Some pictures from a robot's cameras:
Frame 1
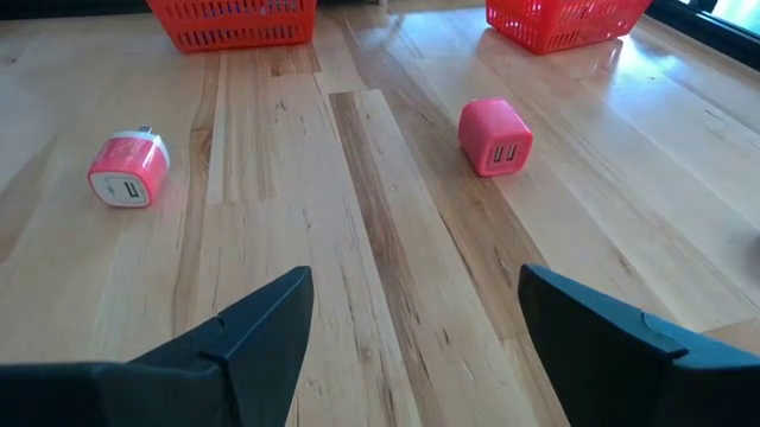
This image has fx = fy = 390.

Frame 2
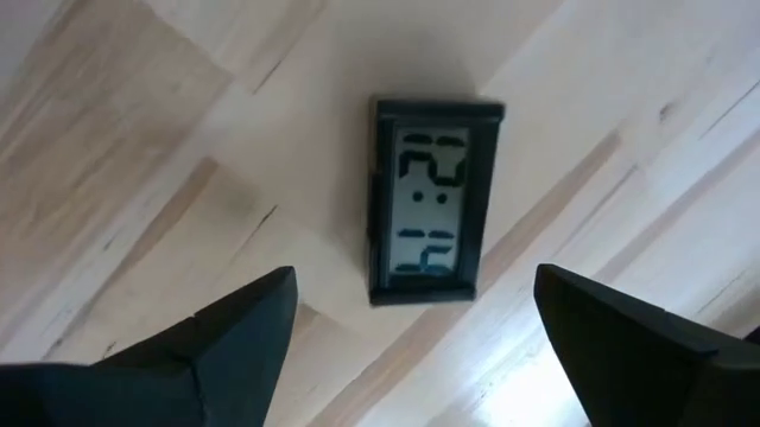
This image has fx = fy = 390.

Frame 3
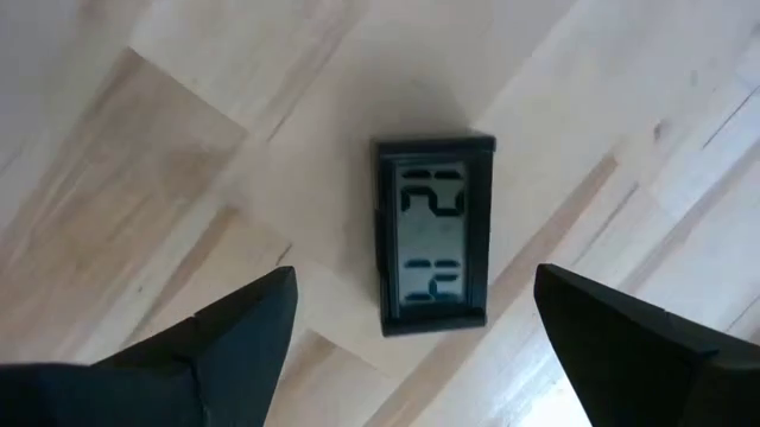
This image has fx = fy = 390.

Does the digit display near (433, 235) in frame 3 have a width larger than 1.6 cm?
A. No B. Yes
B
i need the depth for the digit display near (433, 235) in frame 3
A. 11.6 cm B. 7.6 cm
A
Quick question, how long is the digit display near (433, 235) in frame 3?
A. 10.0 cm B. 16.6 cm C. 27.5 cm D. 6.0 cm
D
